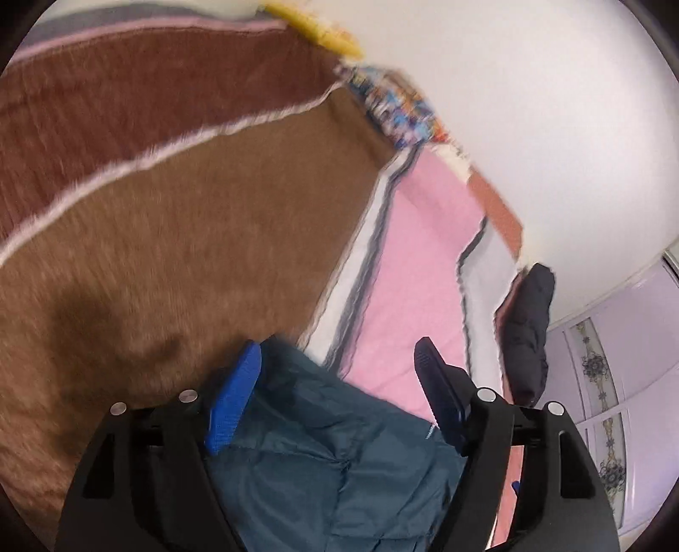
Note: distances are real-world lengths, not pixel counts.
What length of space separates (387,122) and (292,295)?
67.2 cm

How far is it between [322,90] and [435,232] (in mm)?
595

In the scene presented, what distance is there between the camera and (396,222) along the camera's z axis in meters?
0.616

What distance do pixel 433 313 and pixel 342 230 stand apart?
270 millimetres

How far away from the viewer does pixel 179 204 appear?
0.790ft

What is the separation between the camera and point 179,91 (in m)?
0.292

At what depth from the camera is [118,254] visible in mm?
174

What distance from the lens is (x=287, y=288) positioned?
11.92 inches

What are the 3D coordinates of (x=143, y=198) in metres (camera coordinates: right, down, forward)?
(-0.203, -0.084, 0.210)

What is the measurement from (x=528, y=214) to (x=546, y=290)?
1.409 ft

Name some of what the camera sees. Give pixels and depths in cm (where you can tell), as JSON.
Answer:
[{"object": "striped bed blanket", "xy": [178, 237], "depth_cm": 22.7}, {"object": "dark teal quilted jacket", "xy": [335, 450]}]

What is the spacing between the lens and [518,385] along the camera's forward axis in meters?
0.727

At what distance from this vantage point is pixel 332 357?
0.300 meters

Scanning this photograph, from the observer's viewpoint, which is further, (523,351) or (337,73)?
(523,351)

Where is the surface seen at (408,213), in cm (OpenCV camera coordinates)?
(20.6, -18.7, 71.7)

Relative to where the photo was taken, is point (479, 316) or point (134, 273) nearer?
point (134, 273)

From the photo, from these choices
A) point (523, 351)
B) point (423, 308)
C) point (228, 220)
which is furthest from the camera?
point (523, 351)

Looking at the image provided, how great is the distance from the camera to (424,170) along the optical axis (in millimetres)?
779
